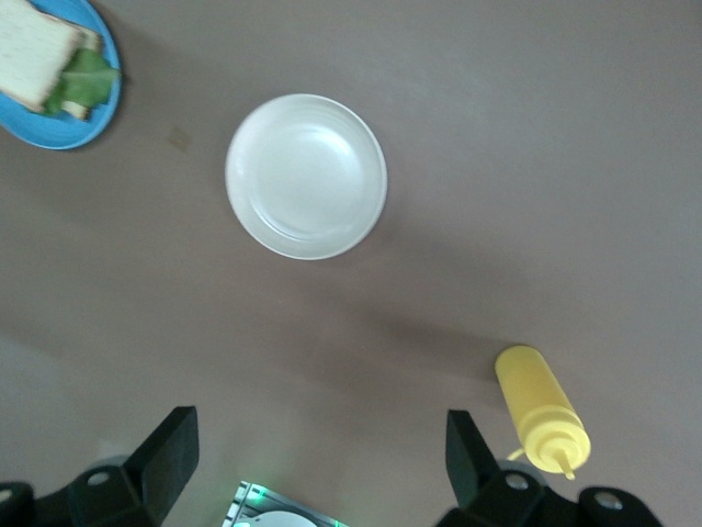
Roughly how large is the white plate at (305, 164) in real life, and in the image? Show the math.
True size ≈ 19.7 cm
Edges: (306, 94), (306, 258)
Size in pixels = 258 - 94 = 164 px
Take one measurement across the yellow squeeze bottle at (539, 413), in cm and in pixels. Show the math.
True size ≈ 6.5 cm
Edges: (515, 428), (566, 398)
Size in pixels = sqrt((566 - 515)^2 + (428 - 398)^2) = 59 px
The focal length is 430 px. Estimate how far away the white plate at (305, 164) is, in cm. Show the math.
Depth = focal length * true size / size in pixels = 430 * 19.7 / 164 = 51.7 cm
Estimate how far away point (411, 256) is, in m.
0.550
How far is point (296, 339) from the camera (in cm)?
60.6
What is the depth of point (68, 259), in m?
0.619
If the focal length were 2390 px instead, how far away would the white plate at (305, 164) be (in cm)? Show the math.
Depth = focal length * true size / size in pixels = 2390 * 19.7 / 164 = 287.1 cm
